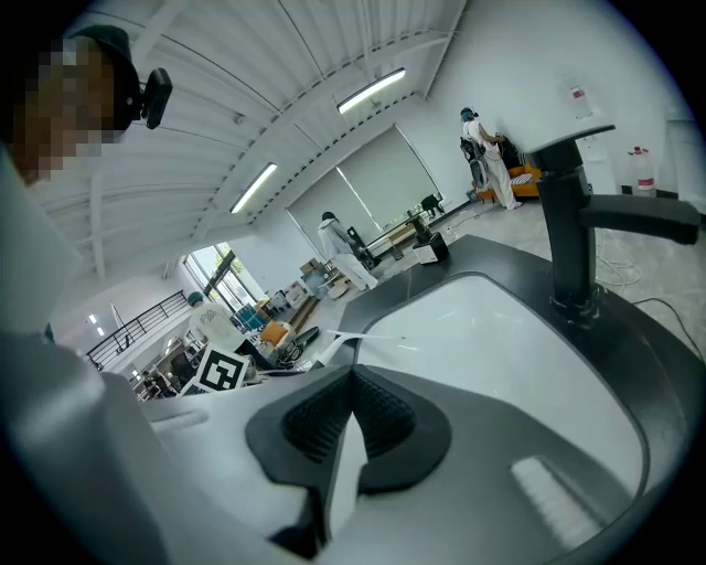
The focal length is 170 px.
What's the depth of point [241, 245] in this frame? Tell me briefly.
4.69m.

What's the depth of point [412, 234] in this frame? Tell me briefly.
3.99m.

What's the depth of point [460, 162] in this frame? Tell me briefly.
3.04m.

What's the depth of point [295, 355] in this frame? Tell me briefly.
2.28m.

